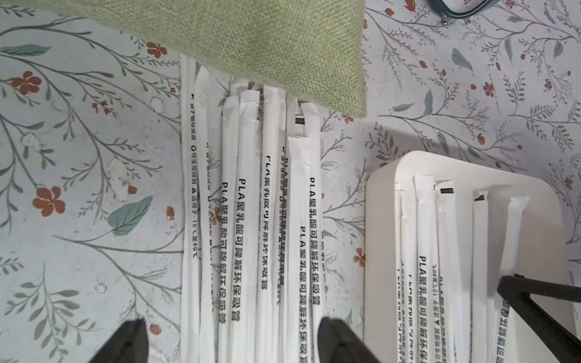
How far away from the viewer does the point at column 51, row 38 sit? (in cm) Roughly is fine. 18 cm
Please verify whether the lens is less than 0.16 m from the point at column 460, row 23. no
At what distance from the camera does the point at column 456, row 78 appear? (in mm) 337 mm
